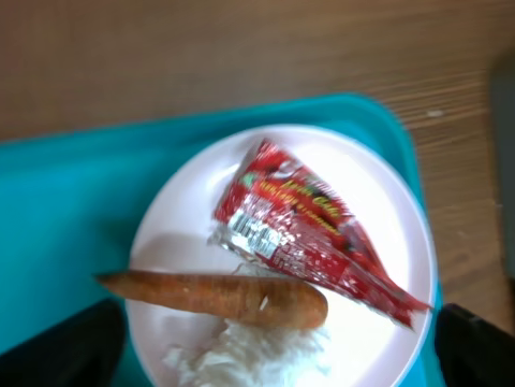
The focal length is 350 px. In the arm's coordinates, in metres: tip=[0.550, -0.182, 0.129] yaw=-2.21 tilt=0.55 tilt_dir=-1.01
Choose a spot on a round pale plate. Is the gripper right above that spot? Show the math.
Round pale plate: pixel (373, 347)
Spot straight below the gripper: (235, 260)
Offset right in the image ≈ 0.093 m
Offset up in the image ≈ -0.059 m
Image right, in the arm's axes = (cos(yaw), sin(yaw)) = (cos(-2.21), sin(-2.21)) = (-0.597, -0.803)
Image up, in the arm's axes = (-sin(yaw), cos(yaw)) = (0.803, -0.597)
Move = offset right × image right + offset up × image up = 0.093 × (-0.597, -0.803) + (-0.059) × (0.803, -0.597) = (-0.103, -0.039) m
Target = tip + move = (0.550, -0.182) + (-0.103, -0.039) = (0.447, -0.221) m
Distance to move = √((-0.103)² + (-0.039)²) = 0.110 m
Lined up (within 0.02 m)? 0.110 ≥ 0.02, so no
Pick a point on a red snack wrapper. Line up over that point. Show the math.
Red snack wrapper: pixel (288, 226)
Spot straight below the gripper: (235, 260)
Offset right in the image ≈ 0.028 m
Offset up in the image ≈ 0.021 m
Image right, in the arm's axes = (cos(yaw), sin(yaw)) = (cos(-2.21), sin(-2.21)) = (-0.597, -0.803)
Image up, in the arm's axes = (-sin(yaw), cos(yaw)) = (0.803, -0.597)
Move = offset right × image right + offset up × image up = 0.028 × (-0.597, -0.803) + 0.021 × (0.803, -0.597) = (0.000, -0.035) m
Target = tip + move = (0.550, -0.182) + (0.000, -0.035) = (0.550, -0.217) m
Distance to move = √(0.000² + (-0.035)²) = 0.035 m
Already lined up (within 0.02 m)? 0.035 ≥ 0.02, so no
